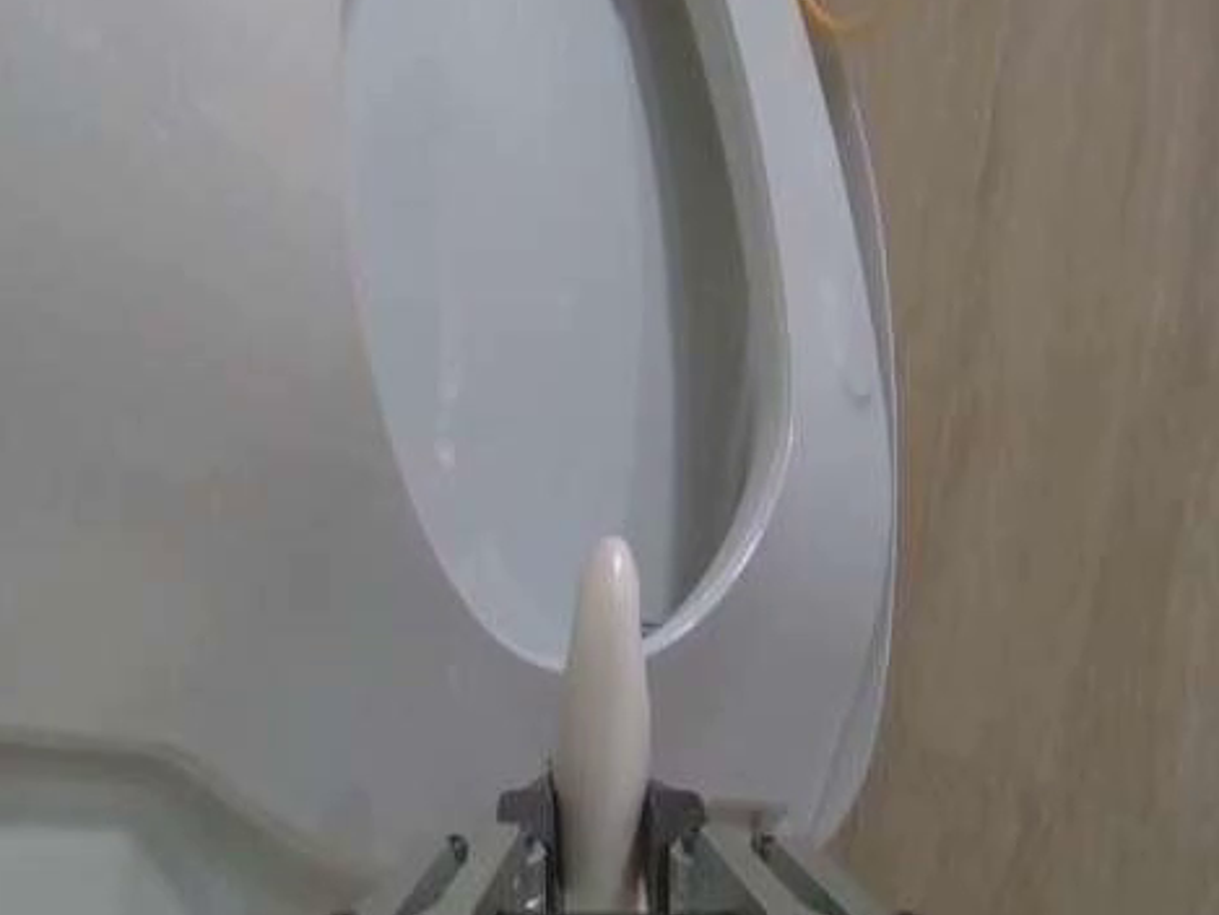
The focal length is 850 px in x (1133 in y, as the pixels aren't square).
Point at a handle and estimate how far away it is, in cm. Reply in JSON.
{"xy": [604, 658], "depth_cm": 19.4}
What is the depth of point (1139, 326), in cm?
59.5
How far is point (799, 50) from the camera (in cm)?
40.6
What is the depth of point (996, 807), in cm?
61.5
